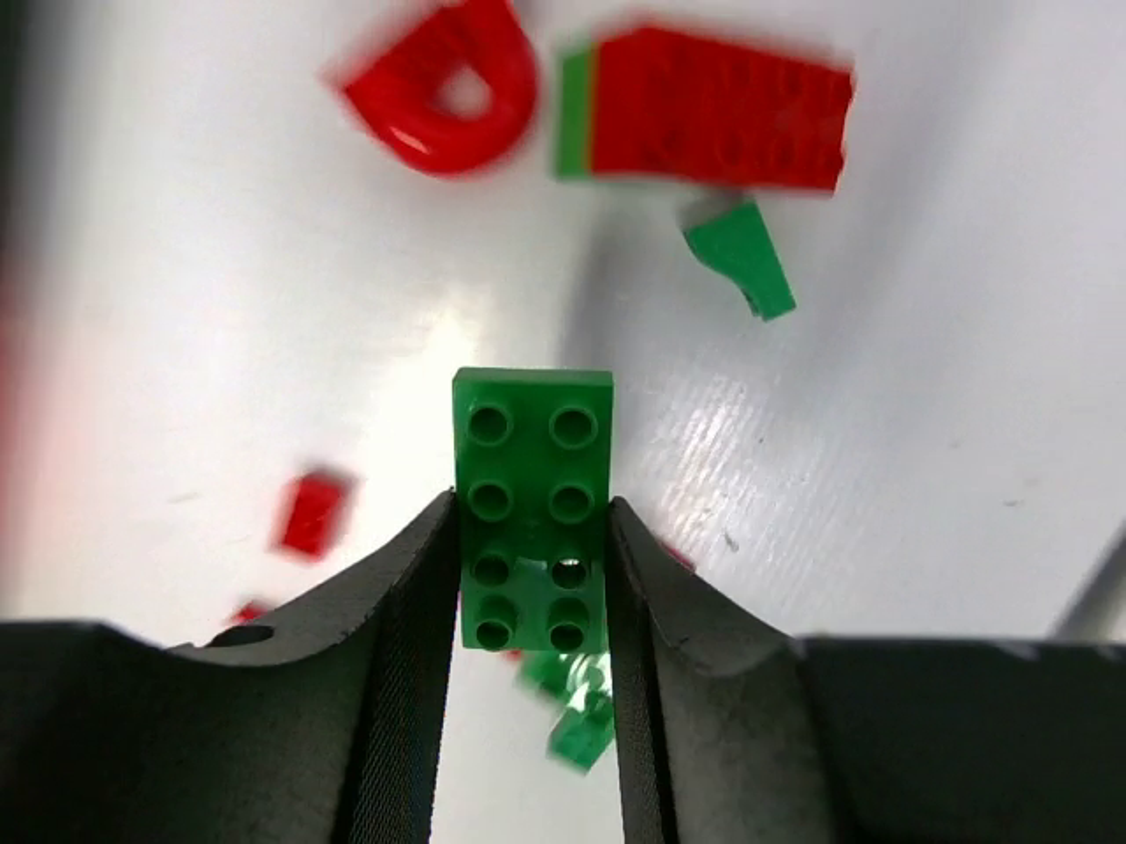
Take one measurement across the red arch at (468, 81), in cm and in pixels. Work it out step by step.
Physical size: about 4.7 cm
Opposite edges: (387, 147), (527, 35)
Apparent size = sqrt((527 - 387)^2 + (147 - 35)^2) = 179 px
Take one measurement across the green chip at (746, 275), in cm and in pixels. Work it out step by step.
Physical size: about 3.1 cm
Opposite edges: (718, 216), (768, 319)
Apparent size = sqrt((768 - 718)^2 + (319 - 216)^2) = 114 px
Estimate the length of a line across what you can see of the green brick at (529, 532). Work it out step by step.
Physical size: about 6.2 cm
Opposite edges: (527, 653), (533, 369)
Apparent size = sqrt((533 - 527)^2 + (653 - 369)^2) = 284 px
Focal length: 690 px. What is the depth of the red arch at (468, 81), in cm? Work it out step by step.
Distance from the camera = focal length * physical size / apparent size = 690 * 4.7 / 179 = 18.1 cm
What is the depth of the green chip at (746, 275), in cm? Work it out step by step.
Distance from the camera = focal length * physical size / apparent size = 690 * 3.1 / 114 = 18.8 cm
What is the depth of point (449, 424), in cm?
21.7
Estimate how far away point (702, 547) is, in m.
0.222
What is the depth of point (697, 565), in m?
0.224
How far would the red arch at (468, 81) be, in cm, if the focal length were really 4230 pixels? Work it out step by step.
Distance from the camera = focal length * physical size / apparent size = 4230 * 4.7 / 179 = 111.1 cm
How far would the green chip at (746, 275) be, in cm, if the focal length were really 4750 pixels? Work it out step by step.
Distance from the camera = focal length * physical size / apparent size = 4750 * 3.1 / 114 = 129.2 cm
